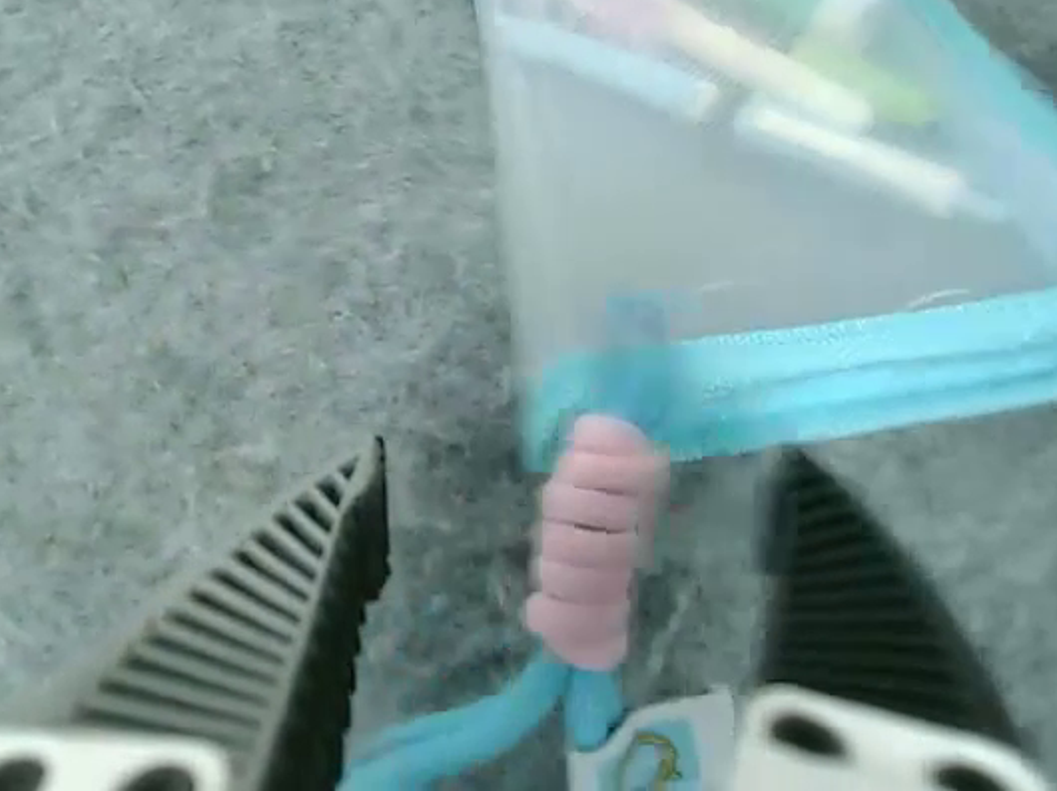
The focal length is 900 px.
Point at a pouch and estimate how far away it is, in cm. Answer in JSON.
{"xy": [718, 244], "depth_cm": 20.5}
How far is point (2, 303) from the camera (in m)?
0.22
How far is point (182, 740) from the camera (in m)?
0.08
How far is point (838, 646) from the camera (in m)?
0.09
